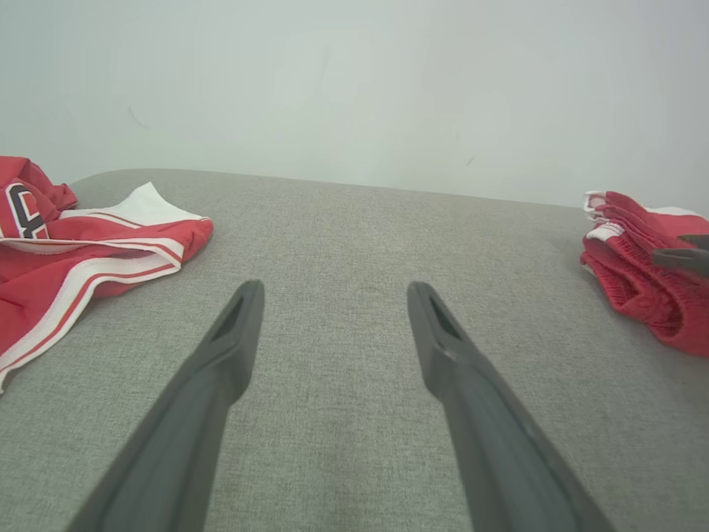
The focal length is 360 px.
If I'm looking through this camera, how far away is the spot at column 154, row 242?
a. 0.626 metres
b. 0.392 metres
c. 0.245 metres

c

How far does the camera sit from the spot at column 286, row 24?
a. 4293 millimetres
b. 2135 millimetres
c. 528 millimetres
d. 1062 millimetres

c

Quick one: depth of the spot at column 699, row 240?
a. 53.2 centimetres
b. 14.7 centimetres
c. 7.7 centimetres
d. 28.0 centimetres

d

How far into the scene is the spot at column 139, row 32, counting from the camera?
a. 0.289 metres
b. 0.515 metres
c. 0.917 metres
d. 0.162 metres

b

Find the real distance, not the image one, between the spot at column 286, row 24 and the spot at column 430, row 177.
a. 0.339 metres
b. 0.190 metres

a

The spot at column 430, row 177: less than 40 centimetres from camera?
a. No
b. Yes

a

